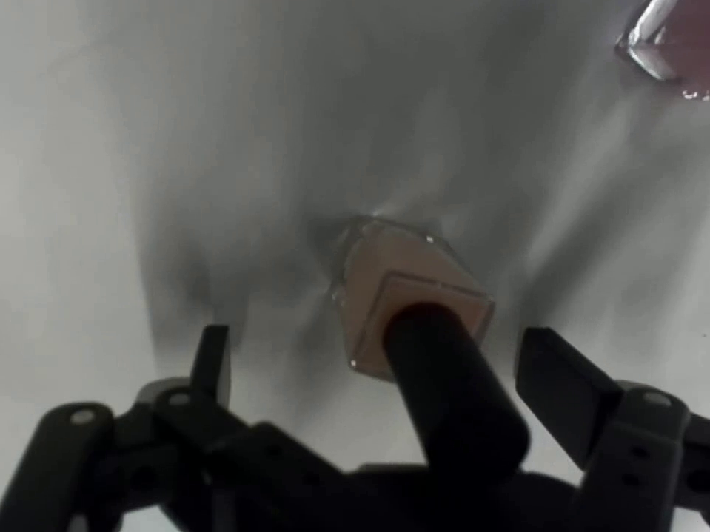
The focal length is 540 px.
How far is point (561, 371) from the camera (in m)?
0.14
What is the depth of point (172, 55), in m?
0.14
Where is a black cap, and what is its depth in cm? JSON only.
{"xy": [457, 399], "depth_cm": 9.4}
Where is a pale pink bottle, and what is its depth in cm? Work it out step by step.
Position in the image: (390, 255)
Edges: (337, 314), (459, 263)
Span in the image = √((459 − 337)² + (314 − 263)²) = 132 px
Real span ≈ 3.3 cm
Depth = focal length × real span ÷ span in the image = 540 × 3.3 ÷ 132 = 13.5 cm
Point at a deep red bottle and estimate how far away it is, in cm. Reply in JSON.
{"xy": [701, 51], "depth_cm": 11.3}
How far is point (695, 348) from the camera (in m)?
0.17
